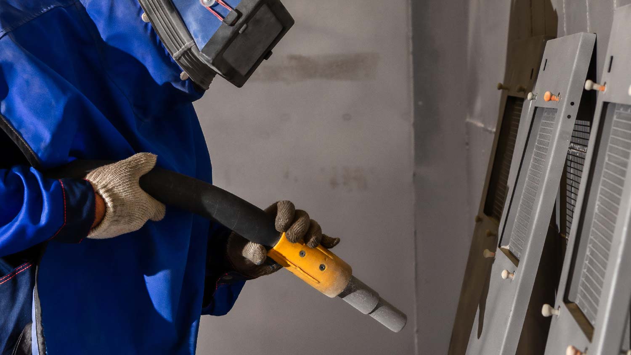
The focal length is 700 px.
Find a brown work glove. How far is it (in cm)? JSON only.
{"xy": [284, 223], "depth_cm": 96.4}
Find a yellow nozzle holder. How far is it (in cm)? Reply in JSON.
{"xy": [313, 265], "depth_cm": 99.4}
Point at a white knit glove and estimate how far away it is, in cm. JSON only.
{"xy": [124, 196], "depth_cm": 85.9}
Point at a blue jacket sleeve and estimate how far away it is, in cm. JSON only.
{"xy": [220, 275], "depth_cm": 111.8}
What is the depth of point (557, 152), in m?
0.86
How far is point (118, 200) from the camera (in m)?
0.86
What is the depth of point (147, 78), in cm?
94.7
